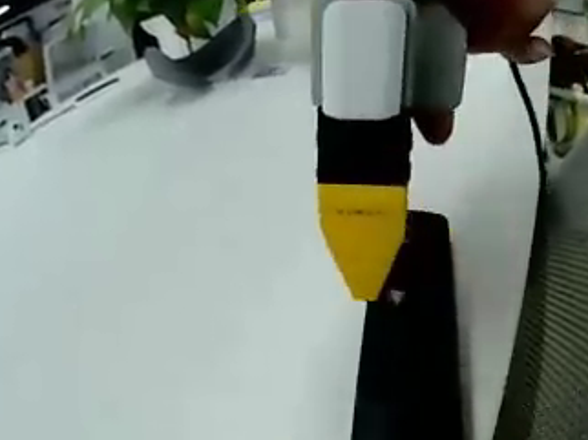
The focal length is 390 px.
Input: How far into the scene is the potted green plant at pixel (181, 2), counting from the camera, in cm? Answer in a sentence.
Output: Looking through the camera, the potted green plant at pixel (181, 2) is about 53.1 cm away.
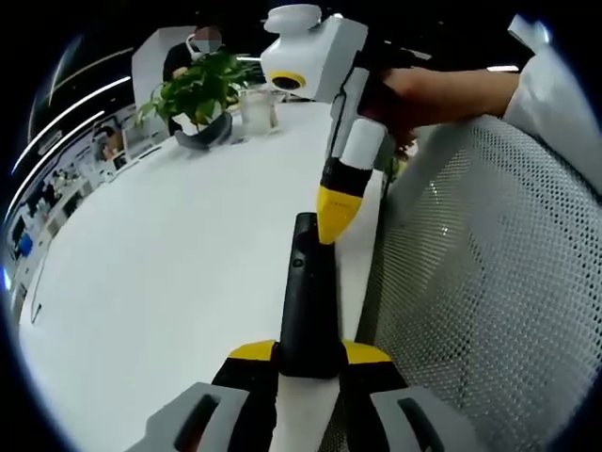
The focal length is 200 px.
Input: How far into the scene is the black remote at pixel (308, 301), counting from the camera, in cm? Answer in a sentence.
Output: Looking through the camera, the black remote at pixel (308, 301) is about 13.5 cm away.
